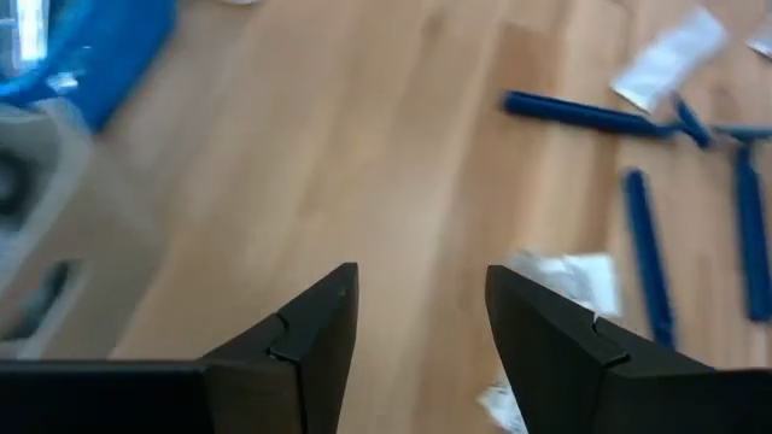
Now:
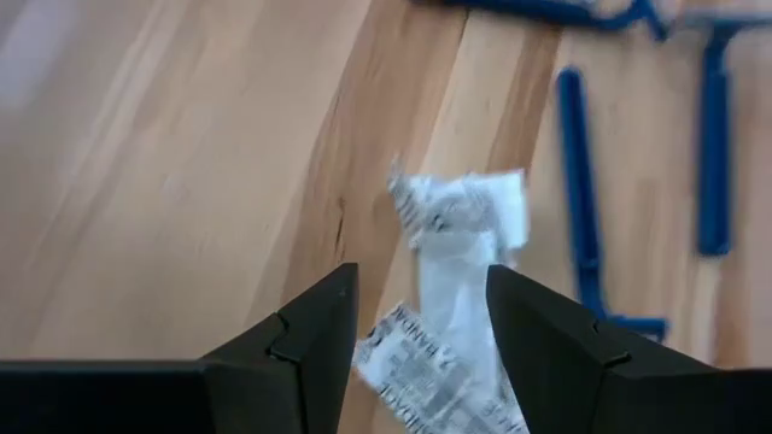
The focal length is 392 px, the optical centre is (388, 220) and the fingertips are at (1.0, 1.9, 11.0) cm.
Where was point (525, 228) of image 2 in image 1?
[616, 301]
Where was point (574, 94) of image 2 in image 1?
[639, 189]
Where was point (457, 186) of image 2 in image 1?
[557, 263]
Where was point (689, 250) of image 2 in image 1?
[741, 316]
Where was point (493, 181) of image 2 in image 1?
[585, 261]
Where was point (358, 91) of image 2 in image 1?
[469, 187]
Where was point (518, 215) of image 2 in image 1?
[608, 288]
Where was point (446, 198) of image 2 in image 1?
[550, 272]
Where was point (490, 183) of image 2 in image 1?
[583, 262]
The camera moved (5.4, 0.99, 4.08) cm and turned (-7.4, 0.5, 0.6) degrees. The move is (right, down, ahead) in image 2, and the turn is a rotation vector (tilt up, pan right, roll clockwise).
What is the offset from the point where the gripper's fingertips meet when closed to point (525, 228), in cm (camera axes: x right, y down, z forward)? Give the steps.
In image 1: (616, 301)
Lens distortion: small
Corrected for the turn = (616, 301) rotated by (7.4, -0.5, -0.6) degrees = (608, 247)
Shift in x = 608 - 525 = 83 px
Pixels from centre = 608 - 388 = 220 px
Depth = (focal length * move right - pixels from centre * move ahead) / shift = (392 * 5.4 - 220 * 4.08) / 83 = (2116.8 - 897.6) / 83 = 1219.2 / 83 = 14.7 cm
Right of the camera = (x - centre x) * depth / focal length = (525 - 388) * 14.7 / 392 = 5.1 cm
Down from the camera = (y - centre y) * depth / focal length = (228 - 220) * 14.7 / 392 = 0.3 cm
Offset = (right, down, depth) - fingertips = (5.1, 0.3, 14.7) - (1.0, 1.9, 11.0) = (4.1, -1.6, 3.7) cm
Is that point where the fingertips would close? no
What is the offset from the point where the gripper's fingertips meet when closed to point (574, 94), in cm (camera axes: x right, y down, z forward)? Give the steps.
In image 1: (639, 189)
Lens distortion: small
Corrected for the turn = (639, 189) rotated by (7.4, -0.5, -0.6) degrees = (638, 135)
Shift in x = 638 - 574 = 64 px
Pixels from centre = 638 - 388 = 250 px
Depth = (focal length * move right - pixels from centre * move ahead) / shift = (392 * 5.4 - 250 * 4.08) / 64 = (2116.8 - 1020) / 64 = 1096.8 / 64 = 17.1 cm
Right of the camera: about 8.3 cm
Down from the camera: about -5.6 cm
Offset = (right, down, depth) - fingertips = (8.3, -5.6, 17.1) - (1.0, 1.9, 11.0) = (7.3, -7.5, 6.1) cm
Is that point where the fingertips would close? no
